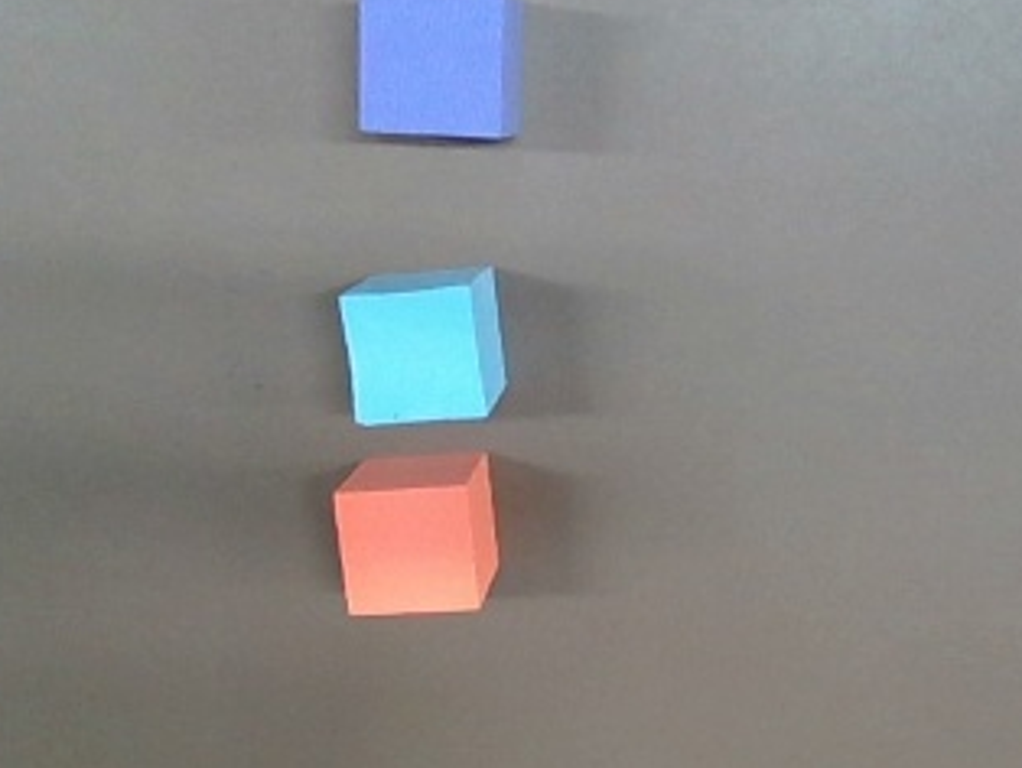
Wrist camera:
Hey, the place where the blue block at (437,43) is: how would the orange block at (414,512) have to move to get there, in the camera's left/right, up/down and forward/back? In centimetres, please. Positive means right and up and forward.
+1.9, +19.6, -5.4
Is the orange block at (414,512) too wide relative to a 10 centimeters gripper opening?
No.
